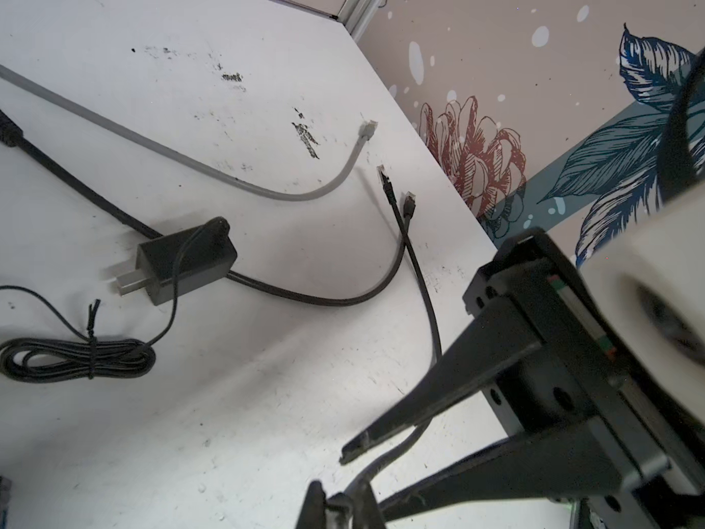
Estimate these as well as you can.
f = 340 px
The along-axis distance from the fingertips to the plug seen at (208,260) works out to 5.2 inches.
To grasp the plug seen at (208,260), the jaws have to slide left.
